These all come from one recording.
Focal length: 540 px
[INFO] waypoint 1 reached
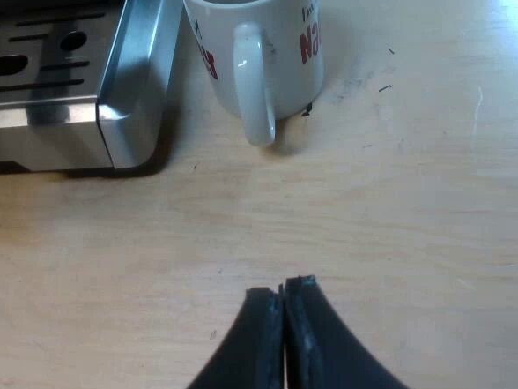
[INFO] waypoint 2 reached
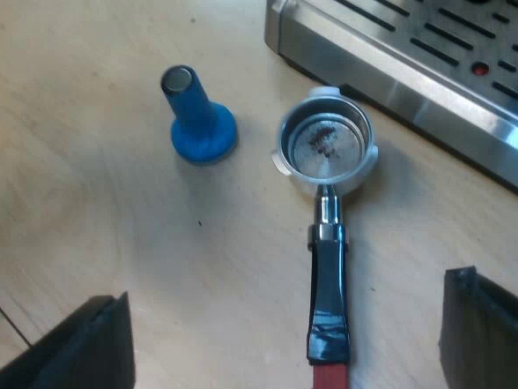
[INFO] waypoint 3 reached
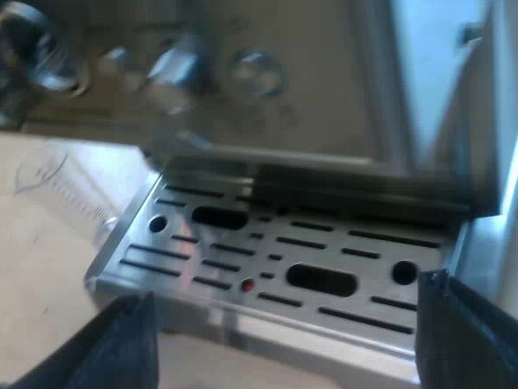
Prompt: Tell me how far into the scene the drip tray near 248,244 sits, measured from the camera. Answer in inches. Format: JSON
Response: {"answer_in": 17.0}

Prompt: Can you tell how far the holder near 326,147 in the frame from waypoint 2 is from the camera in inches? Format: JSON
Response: {"answer_in": 13.6}

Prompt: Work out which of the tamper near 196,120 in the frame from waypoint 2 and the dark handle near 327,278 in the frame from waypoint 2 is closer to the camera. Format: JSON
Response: {"answer": "dark handle"}

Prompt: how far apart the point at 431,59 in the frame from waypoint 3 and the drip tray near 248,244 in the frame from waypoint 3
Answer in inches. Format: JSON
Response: {"answer_in": 10.5}

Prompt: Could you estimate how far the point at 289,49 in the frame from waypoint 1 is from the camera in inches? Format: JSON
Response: {"answer_in": 12.9}

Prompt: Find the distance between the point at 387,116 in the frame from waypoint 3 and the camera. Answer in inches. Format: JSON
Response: {"answer_in": 7.1}

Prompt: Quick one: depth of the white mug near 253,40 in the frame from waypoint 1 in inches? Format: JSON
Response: {"answer_in": 11.8}

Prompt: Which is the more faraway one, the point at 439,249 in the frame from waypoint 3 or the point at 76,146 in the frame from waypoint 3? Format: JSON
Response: {"answer": "point at 76,146 in the frame from waypoint 3"}

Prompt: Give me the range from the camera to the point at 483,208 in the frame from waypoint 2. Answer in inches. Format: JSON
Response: {"answer_in": 14.1}

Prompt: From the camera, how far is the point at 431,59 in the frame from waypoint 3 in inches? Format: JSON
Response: {"answer_in": 7.4}

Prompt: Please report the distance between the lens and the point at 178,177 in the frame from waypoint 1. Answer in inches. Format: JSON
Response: {"answer_in": 14.2}

